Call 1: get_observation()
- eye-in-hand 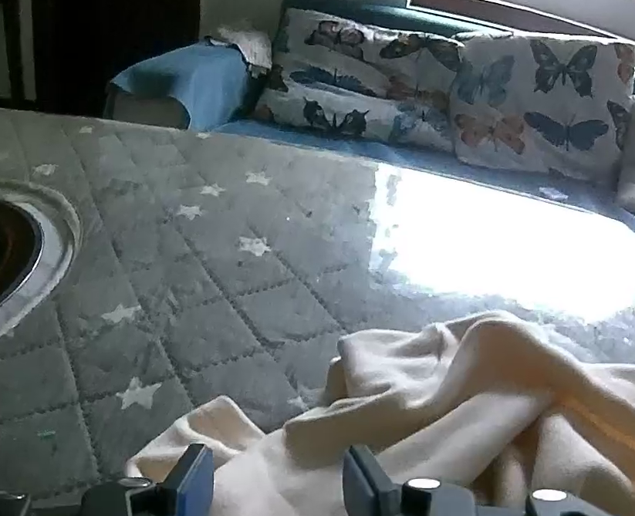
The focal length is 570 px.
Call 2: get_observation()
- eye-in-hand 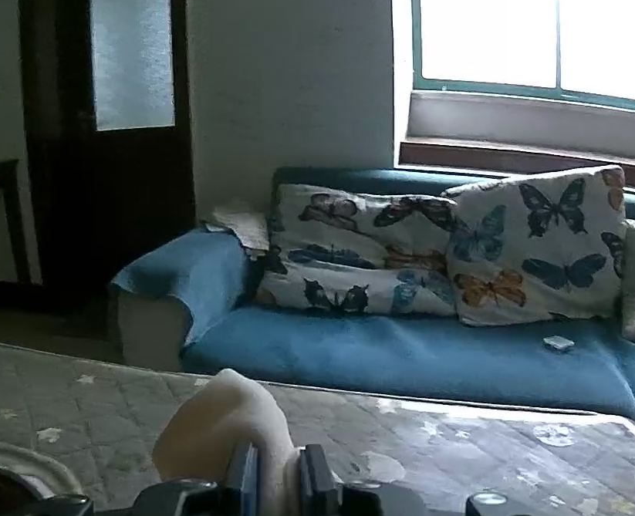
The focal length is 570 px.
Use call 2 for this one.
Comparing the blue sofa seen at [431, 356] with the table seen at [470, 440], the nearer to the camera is the table.
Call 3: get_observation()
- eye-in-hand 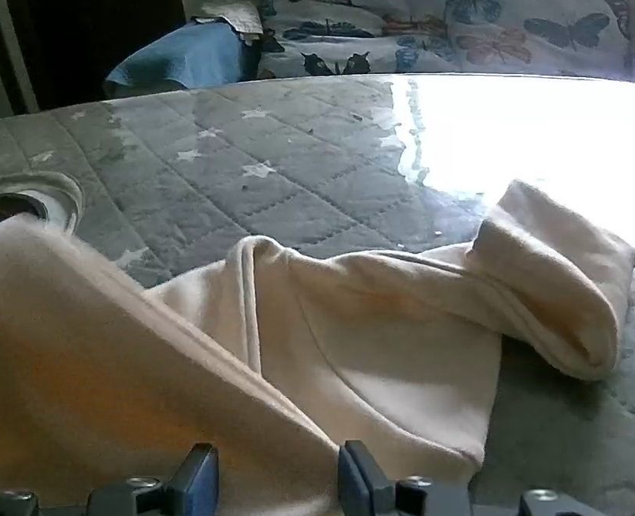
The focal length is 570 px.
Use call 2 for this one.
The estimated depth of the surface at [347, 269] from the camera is 1735 millimetres.
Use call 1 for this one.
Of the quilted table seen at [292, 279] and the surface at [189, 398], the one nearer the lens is the surface at [189, 398].
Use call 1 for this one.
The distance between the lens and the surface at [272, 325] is 340 millimetres.
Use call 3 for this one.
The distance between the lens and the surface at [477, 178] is 356 millimetres.
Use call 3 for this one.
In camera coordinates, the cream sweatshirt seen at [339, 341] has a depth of 226 millimetres.
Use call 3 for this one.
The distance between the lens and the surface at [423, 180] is 361 millimetres.
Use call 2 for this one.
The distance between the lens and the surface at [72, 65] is 2472 millimetres.
